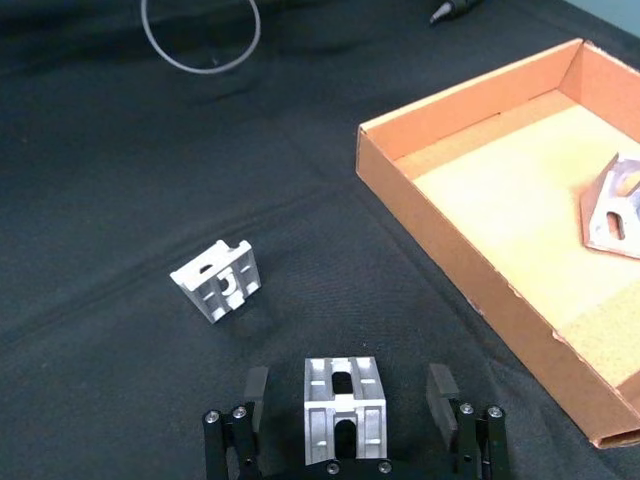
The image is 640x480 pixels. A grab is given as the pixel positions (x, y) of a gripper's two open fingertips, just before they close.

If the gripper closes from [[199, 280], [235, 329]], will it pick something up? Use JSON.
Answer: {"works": true}

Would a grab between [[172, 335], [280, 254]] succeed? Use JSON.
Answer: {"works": true}

